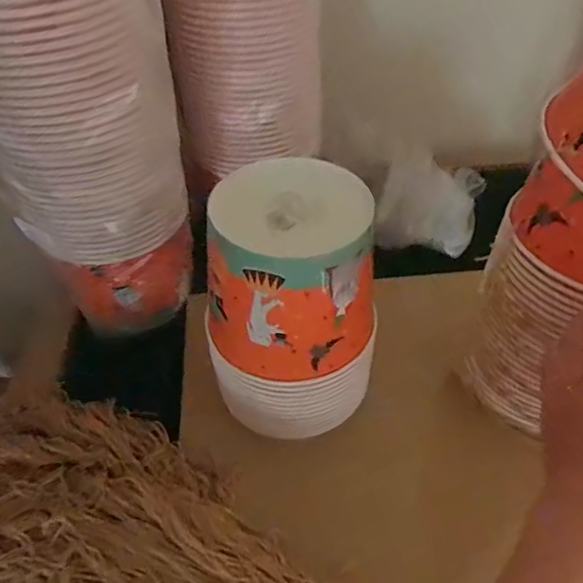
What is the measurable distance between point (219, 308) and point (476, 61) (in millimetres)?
624

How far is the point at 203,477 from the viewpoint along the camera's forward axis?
1.486ft

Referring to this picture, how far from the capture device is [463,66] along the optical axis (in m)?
0.787

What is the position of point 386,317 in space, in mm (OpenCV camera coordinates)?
(119, 33, 627)

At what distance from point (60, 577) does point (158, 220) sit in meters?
0.312

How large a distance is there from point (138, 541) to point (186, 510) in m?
0.039

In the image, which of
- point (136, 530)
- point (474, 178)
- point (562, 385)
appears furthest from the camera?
point (474, 178)

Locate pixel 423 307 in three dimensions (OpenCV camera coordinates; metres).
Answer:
(0.164, 0.020, 0.619)

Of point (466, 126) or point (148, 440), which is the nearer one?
point (148, 440)

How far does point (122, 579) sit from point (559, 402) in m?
0.324

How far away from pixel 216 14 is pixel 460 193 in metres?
0.362

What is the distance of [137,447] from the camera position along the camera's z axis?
45.8 cm

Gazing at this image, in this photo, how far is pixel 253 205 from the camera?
0.394m

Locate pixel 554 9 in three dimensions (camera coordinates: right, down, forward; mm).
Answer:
(372, -400, 705)

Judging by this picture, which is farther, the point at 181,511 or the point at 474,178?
the point at 474,178

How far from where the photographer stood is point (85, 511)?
0.387 metres

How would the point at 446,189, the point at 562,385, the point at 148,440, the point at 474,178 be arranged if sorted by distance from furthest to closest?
the point at 474,178
the point at 446,189
the point at 148,440
the point at 562,385

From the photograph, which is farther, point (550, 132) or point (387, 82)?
point (387, 82)

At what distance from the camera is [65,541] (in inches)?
14.49

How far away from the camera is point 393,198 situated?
652 mm

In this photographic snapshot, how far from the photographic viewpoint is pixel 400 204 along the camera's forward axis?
25.67 inches

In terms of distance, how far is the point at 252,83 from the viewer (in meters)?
0.525

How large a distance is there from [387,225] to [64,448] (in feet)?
1.479
